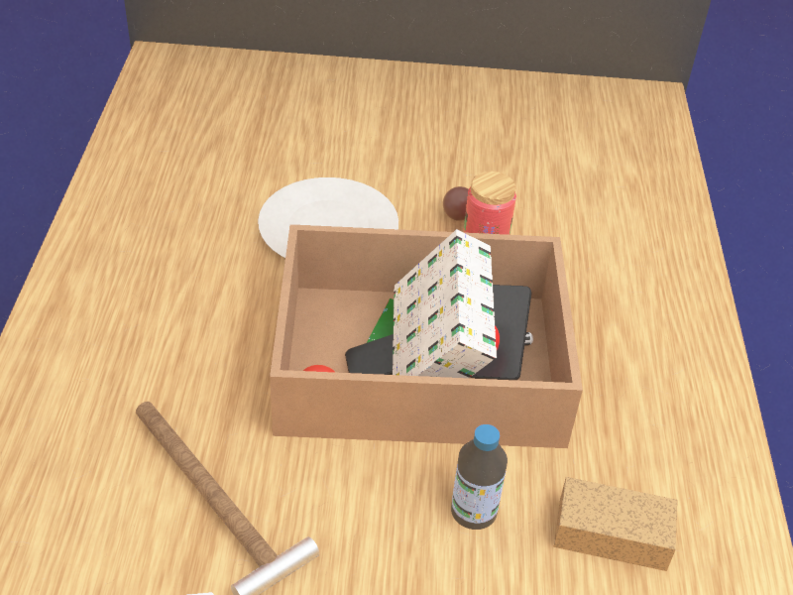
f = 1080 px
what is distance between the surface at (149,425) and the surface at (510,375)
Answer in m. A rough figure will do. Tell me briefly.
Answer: I'd say 0.5 m.
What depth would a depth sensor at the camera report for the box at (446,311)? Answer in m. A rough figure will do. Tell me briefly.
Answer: Somewhere near 1.4 m.
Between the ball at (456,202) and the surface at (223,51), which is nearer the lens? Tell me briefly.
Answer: The ball at (456,202).
